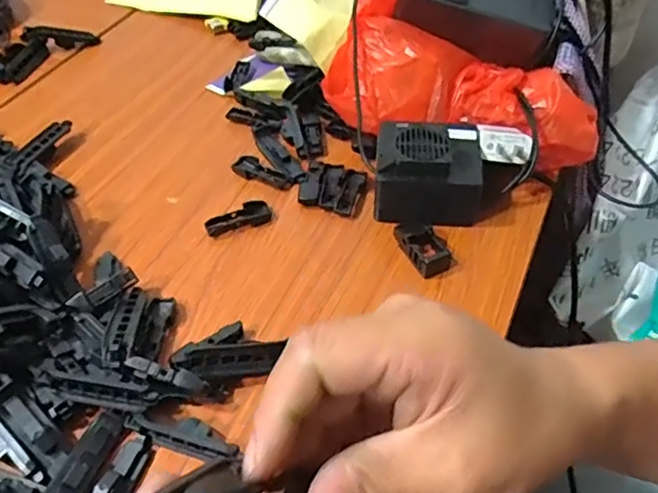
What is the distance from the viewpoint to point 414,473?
0.16 meters

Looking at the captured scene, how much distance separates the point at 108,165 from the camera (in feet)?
1.63

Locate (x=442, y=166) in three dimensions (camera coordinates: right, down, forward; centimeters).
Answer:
(7.9, -5.6, 40.2)

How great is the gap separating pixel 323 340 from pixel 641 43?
0.57 metres

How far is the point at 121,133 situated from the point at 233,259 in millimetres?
199

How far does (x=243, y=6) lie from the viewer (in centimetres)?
63.6

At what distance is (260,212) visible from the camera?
1.455ft

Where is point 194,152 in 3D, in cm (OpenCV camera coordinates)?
(-11.8, -8.3, 50.5)

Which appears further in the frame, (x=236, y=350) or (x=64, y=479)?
(x=236, y=350)

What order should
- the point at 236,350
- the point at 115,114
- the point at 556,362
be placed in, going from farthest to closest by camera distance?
the point at 115,114 > the point at 236,350 > the point at 556,362

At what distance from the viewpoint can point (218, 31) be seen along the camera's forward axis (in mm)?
634

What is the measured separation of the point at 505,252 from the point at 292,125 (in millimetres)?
213

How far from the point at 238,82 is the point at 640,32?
0.40m

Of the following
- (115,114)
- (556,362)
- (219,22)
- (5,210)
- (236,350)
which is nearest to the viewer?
(556,362)

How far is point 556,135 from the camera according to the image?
45.9cm

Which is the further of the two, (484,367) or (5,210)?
(5,210)

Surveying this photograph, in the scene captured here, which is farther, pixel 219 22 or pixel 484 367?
pixel 219 22

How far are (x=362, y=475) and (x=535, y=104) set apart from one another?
0.39 metres

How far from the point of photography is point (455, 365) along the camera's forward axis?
0.16 meters

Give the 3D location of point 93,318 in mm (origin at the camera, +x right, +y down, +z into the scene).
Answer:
(-150, 46, 365)

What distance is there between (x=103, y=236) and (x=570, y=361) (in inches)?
13.84

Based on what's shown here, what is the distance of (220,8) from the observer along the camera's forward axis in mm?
649

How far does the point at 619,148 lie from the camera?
56.8cm
